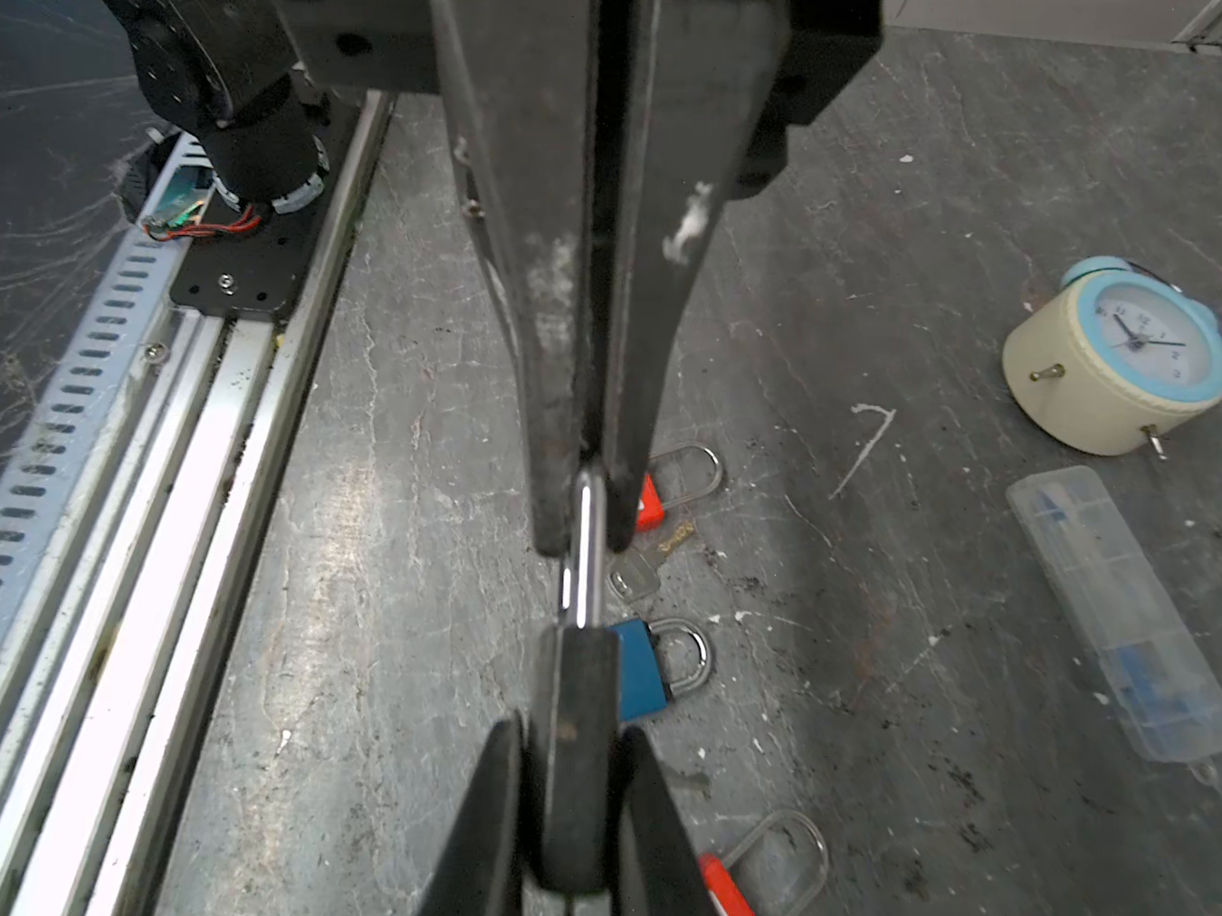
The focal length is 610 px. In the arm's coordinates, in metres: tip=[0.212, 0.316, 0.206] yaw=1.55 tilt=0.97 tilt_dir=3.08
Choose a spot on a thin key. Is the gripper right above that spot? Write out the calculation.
Thin key: pixel (632, 575)
Where the gripper would land: (532, 756)
Error right in the picture ~ 0.048 m
Error up in the picture ~ 0.074 m
Picture right, in the arm's axes = (cos(yaw), sin(yaw)) = (cos(1.55), sin(1.55)) = (0.021, 1.000)
Picture up, in the arm's axes = (-sin(yaw), cos(yaw)) = (-1.000, 0.021)
Move = error right * picture right + error up * picture up = 0.048 * (0.021, 1.000) + 0.074 * (-1.000, 0.021) = (-0.073, 0.050) m
New position = tip + move = (0.212, 0.316) + (-0.073, 0.050) = (0.139, 0.366) m
Length of the move = sqrt((-0.073)**2 + 0.050**2) = 0.088 m
Lined up (within 0.02 m)? 0.088 >= 0.02, so no
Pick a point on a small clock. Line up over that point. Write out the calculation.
Small clock: pixel (1114, 364)
Where the gripper would land: (532, 756)
Error right in the picture ~ 0.287 m
Error up in the picture ~ 0.159 m
Picture right, in the arm's axes = (cos(yaw), sin(yaw)) = (cos(1.55), sin(1.55)) = (0.021, 1.000)
Picture up, in the arm's axes = (-sin(yaw), cos(yaw)) = (-1.000, 0.021)
Move = error right * picture right + error up * picture up = 0.287 * (0.021, 1.000) + 0.159 * (-1.000, 0.021) = (-0.153, 0.290) m
New position = tip + move = (0.212, 0.316) + (-0.153, 0.290) = (0.059, 0.606) m
Length of the move = sqrt((-0.153)**2 + 0.290**2) = 0.328 m
Lined up already (within 0.02 m)? 0.328 >= 0.02, so no
